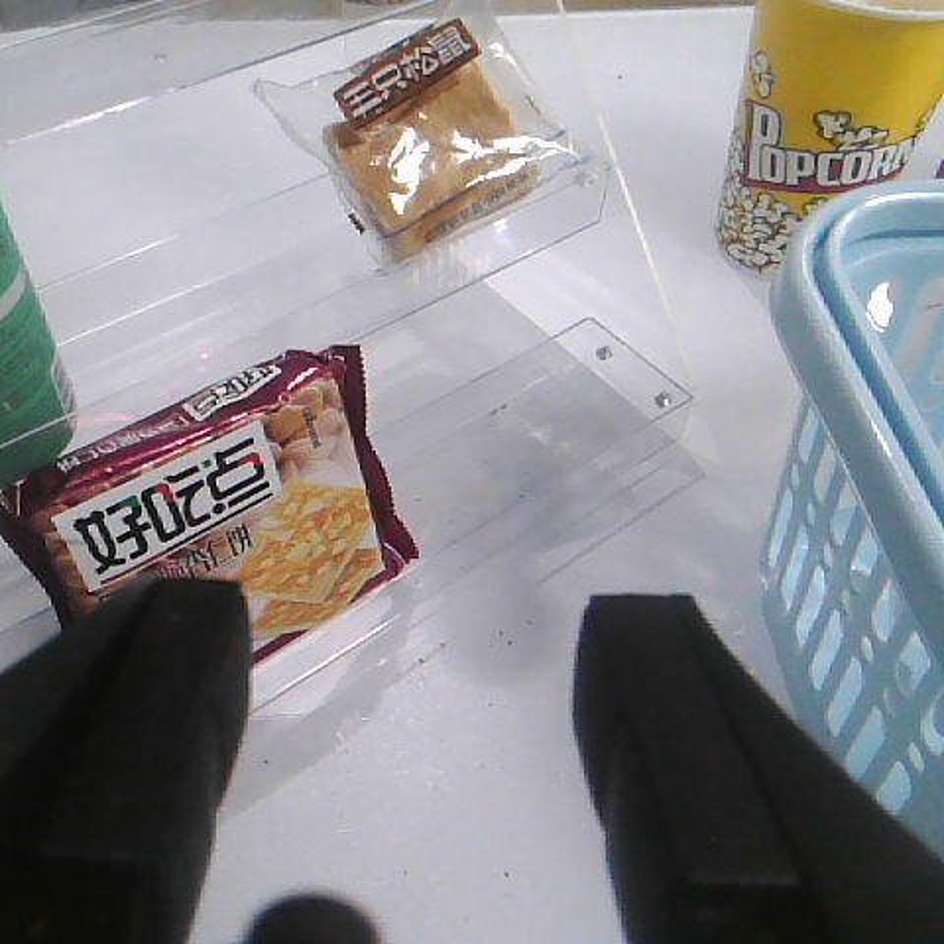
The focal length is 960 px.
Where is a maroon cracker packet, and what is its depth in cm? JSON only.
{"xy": [252, 482], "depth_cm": 36.6}
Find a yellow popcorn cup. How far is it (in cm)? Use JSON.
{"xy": [846, 79], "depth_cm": 49.2}
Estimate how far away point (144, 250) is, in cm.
62.7
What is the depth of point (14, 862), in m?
0.076
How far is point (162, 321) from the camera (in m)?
0.579
